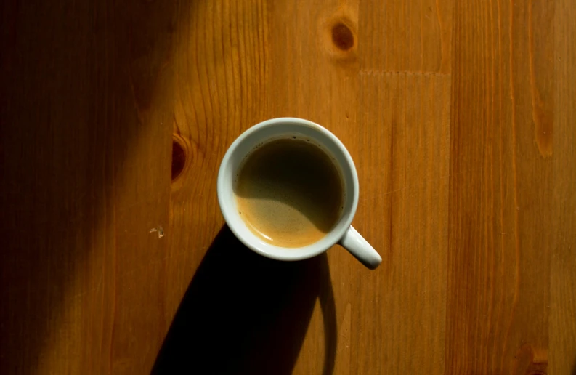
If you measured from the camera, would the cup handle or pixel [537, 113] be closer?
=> The cup handle
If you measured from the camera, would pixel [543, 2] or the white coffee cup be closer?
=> The white coffee cup
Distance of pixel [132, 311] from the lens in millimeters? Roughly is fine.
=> Approx. 359 mm
